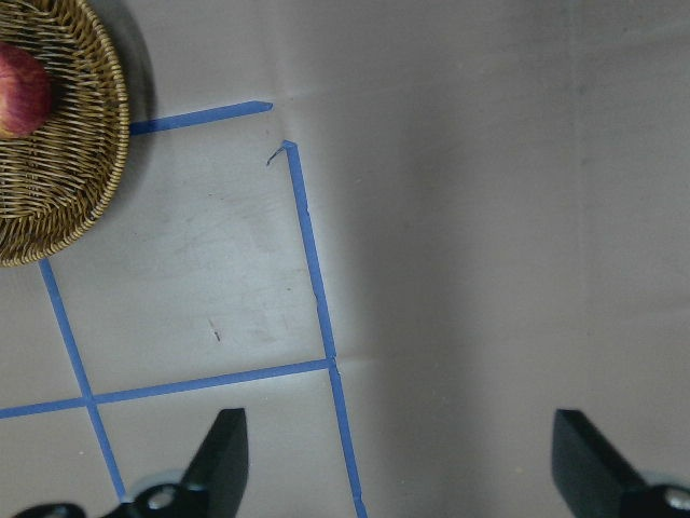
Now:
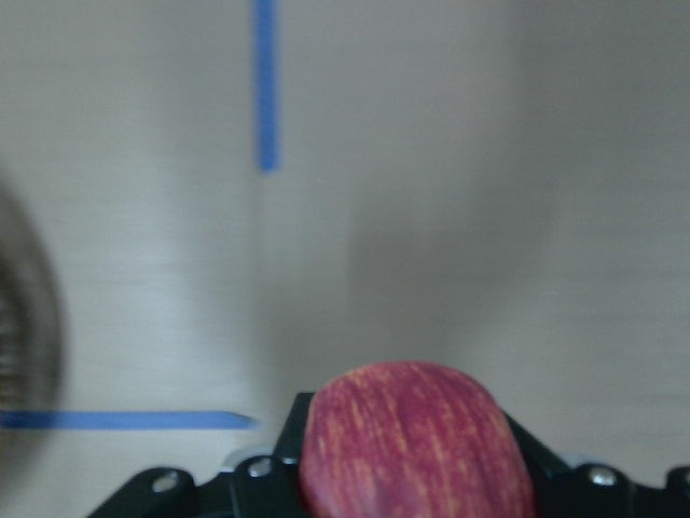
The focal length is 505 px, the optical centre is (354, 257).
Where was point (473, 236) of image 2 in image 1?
out of view
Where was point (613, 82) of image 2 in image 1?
out of view
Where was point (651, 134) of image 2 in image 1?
out of view
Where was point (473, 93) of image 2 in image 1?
out of view
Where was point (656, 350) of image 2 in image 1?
[452, 21]
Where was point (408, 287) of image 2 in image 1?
out of view
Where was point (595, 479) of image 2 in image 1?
on the gripper
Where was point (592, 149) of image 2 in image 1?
out of view
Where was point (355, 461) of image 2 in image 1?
out of view
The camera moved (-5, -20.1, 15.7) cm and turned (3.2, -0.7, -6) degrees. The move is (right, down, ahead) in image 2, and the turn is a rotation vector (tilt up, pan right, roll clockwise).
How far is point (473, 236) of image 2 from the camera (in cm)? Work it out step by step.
Match in image 1: out of view, so can't triangulate
Depth by eye ≈ 24.0 cm
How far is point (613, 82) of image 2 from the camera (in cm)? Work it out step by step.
Match in image 1: out of view, so can't triangulate
Depth by eye ≈ 22.3 cm
